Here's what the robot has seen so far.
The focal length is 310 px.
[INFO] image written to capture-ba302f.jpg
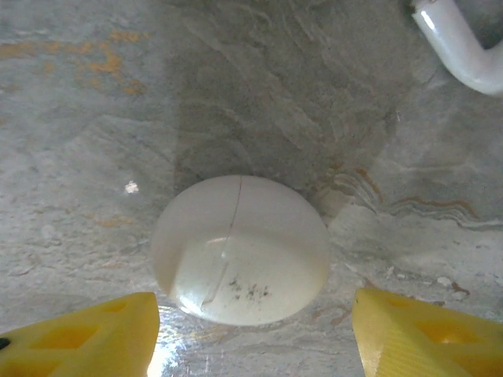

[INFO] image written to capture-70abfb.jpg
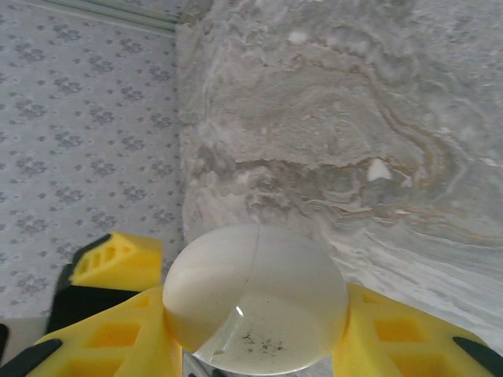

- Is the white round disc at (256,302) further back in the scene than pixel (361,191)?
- No
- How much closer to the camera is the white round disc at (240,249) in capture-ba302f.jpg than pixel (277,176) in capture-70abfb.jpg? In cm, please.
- 28.8 centimeters
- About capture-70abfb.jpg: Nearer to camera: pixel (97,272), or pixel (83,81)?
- Pixel (97,272)
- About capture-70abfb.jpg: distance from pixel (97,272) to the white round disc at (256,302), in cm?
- 14.4 centimeters
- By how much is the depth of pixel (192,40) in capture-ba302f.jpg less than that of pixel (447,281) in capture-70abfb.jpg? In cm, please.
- 13.4 centimeters
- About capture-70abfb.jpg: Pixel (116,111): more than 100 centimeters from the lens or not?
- No
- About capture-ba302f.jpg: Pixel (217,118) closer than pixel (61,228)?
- Yes
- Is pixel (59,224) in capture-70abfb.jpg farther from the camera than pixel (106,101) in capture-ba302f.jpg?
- Yes
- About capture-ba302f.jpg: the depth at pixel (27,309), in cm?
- 12.7 centimeters
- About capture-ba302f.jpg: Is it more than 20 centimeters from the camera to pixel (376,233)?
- No
